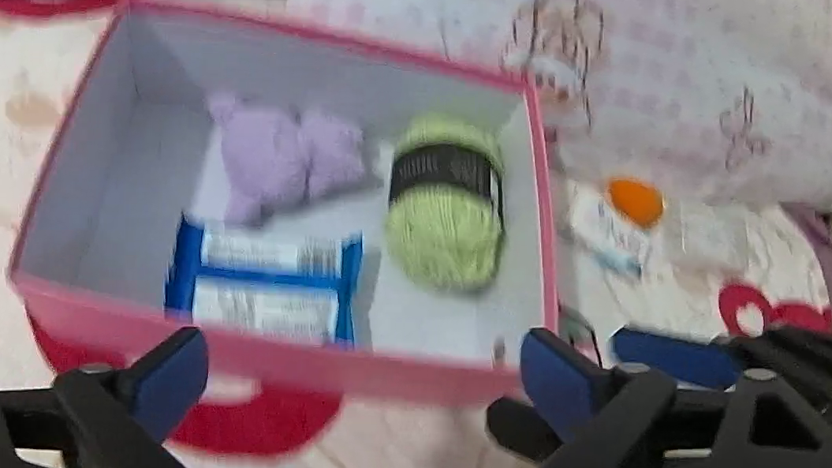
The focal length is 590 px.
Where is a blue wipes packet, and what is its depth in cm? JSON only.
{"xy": [266, 285], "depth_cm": 37.6}
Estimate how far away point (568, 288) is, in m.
0.449
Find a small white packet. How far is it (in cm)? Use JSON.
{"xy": [609, 234], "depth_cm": 46.0}
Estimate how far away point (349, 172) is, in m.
0.422
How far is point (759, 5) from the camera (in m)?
0.414
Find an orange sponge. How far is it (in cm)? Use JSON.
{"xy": [634, 200], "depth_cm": 47.7}
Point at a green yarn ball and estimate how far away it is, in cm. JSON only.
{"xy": [447, 202], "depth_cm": 37.4}
